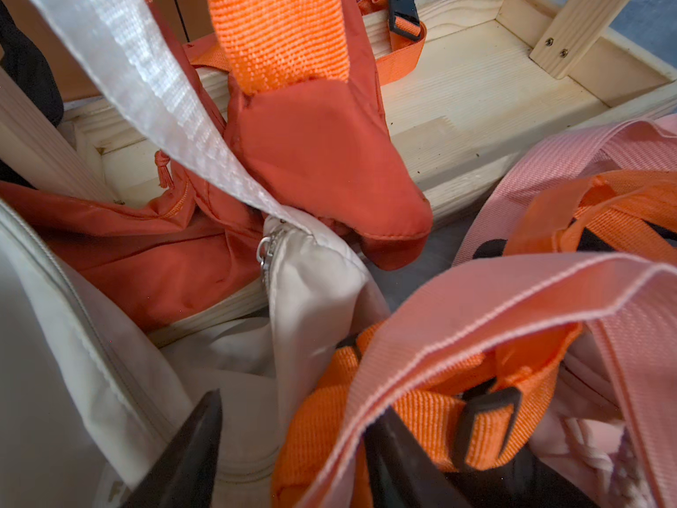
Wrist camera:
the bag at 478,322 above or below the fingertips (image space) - above
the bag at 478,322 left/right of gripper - right
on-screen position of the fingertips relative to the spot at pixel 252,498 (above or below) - above
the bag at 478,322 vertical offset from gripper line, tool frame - up 0.04 m
